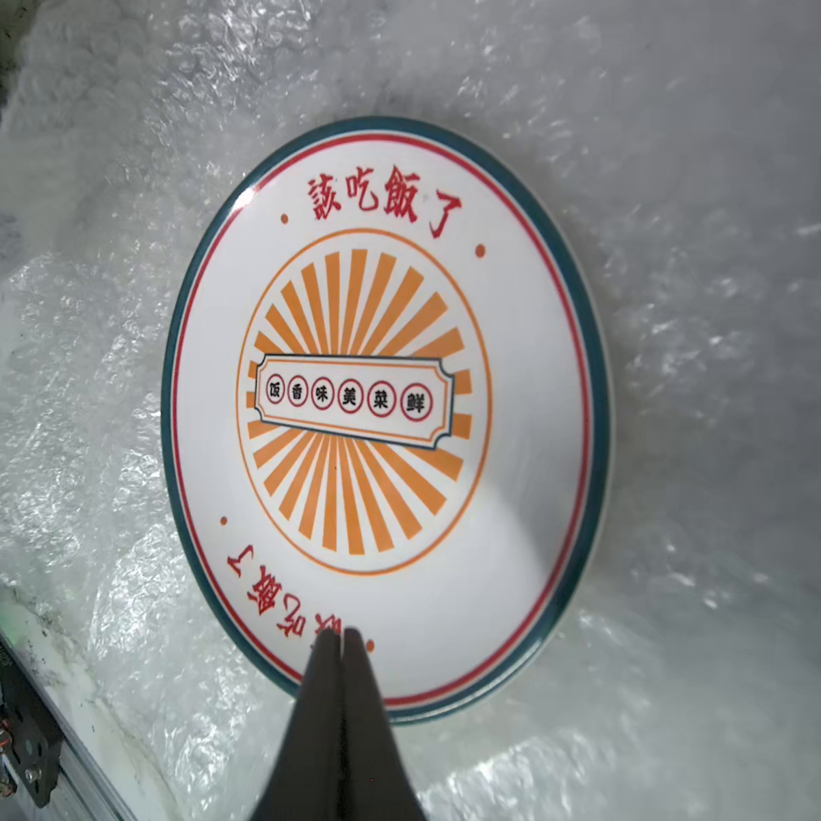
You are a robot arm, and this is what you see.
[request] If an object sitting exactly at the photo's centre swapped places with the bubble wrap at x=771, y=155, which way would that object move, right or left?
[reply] right
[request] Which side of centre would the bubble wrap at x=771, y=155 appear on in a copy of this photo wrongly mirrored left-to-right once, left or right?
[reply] left
